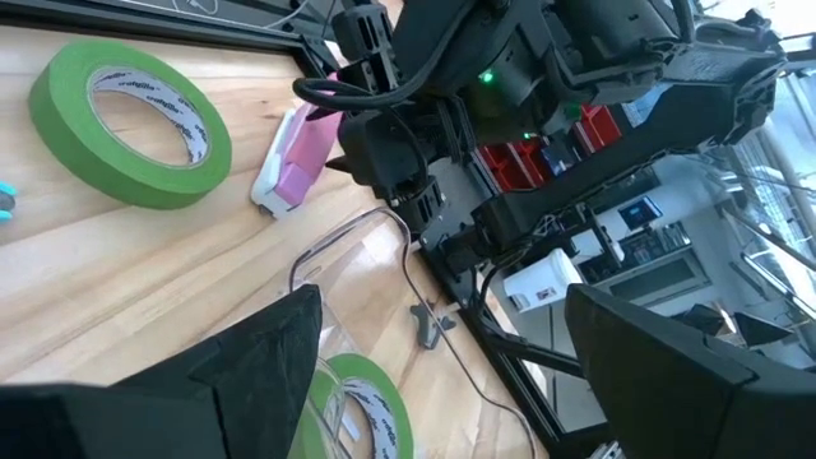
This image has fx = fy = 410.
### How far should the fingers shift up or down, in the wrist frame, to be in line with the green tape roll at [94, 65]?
0.067 metres up

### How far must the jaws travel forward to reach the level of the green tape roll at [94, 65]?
approximately 0.191 metres

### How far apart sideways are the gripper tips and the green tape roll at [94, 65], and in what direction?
0.218 metres to the left

